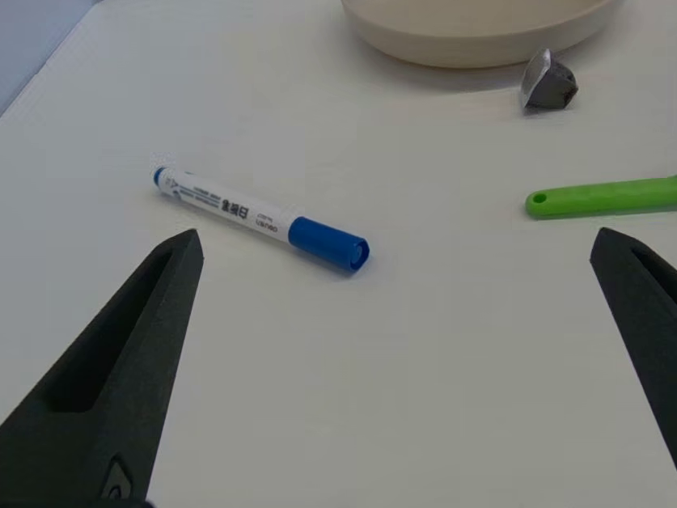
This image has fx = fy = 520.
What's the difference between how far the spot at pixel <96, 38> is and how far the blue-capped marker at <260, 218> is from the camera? 250 mm
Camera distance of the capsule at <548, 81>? 295 mm
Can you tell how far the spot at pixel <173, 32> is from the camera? 496 mm
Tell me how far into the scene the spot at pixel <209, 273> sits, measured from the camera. 269 mm
